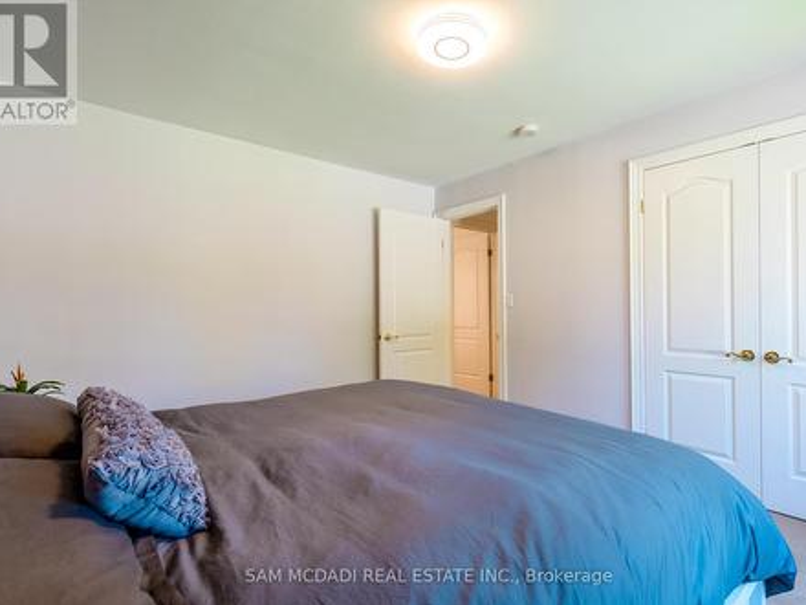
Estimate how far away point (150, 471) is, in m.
0.85
